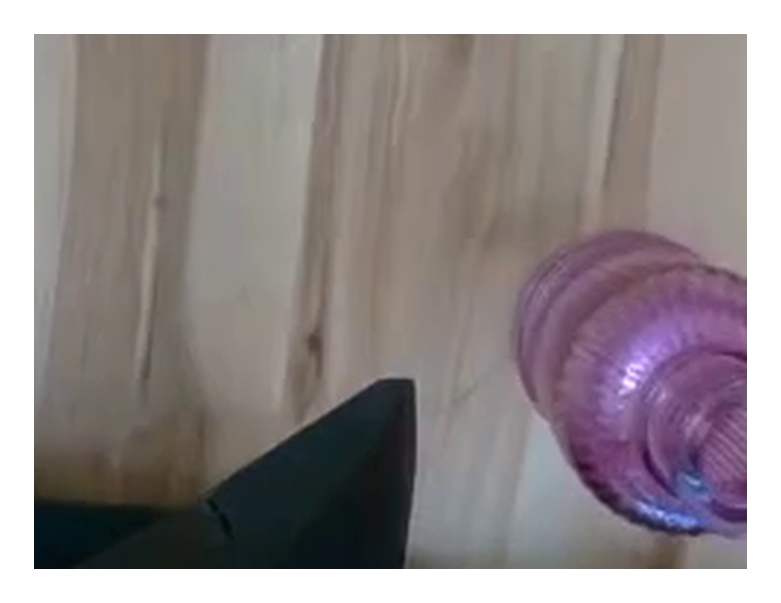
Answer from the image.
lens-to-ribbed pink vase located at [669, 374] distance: 18.4 centimeters
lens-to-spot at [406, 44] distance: 27.8 centimeters
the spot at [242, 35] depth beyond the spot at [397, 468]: 18.6 centimeters
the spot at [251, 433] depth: 29.8 centimeters
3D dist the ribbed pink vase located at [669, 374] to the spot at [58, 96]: 19.5 centimeters
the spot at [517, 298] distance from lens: 28.9 centimeters
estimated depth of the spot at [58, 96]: 28.5 centimeters
